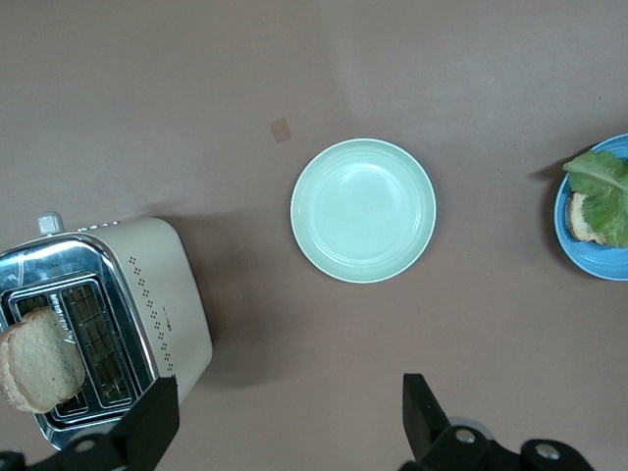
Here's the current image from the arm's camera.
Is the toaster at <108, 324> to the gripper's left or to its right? left
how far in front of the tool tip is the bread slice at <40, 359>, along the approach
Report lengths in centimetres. 22.0 cm
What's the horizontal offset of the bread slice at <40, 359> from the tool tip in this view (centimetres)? left: 27.7 cm
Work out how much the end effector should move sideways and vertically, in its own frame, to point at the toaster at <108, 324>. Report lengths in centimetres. left: 21.1 cm and down: 4.8 cm
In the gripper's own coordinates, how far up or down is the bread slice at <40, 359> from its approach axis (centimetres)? down: 8.2 cm
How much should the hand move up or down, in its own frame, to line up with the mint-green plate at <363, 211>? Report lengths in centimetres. up: 6.9 cm
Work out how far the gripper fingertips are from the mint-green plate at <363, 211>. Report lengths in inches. 15.6 in
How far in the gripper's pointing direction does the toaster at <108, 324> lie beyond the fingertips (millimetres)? 231 mm
